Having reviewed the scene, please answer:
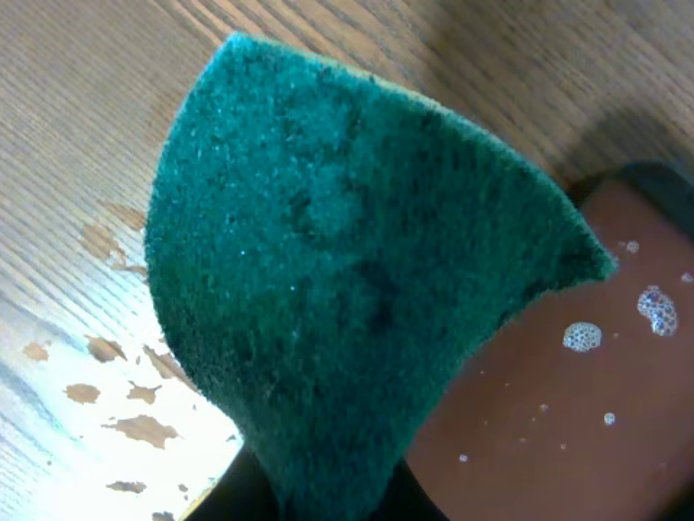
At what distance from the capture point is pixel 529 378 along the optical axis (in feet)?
0.93

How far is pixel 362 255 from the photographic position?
65 millimetres

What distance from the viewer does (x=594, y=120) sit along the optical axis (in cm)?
26.1

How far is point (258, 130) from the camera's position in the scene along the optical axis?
6.6cm

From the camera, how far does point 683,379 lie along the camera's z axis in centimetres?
28.2

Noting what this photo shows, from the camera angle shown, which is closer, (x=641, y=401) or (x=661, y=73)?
(x=661, y=73)

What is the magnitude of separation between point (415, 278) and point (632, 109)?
0.26 meters

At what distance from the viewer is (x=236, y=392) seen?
0.07m

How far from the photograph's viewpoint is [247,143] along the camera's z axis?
67mm

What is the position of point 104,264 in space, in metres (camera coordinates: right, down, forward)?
(-0.143, 0.002, 0.269)

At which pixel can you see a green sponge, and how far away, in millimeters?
[344, 275], 65 millimeters

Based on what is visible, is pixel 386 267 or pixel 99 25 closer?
pixel 386 267

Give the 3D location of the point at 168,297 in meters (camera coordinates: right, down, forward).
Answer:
(-0.028, 0.006, 0.071)

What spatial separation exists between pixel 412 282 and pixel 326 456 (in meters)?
0.03

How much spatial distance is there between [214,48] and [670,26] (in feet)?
0.79

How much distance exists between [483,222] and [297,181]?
0.088 feet

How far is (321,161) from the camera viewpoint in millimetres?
65

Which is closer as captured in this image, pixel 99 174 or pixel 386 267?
pixel 386 267
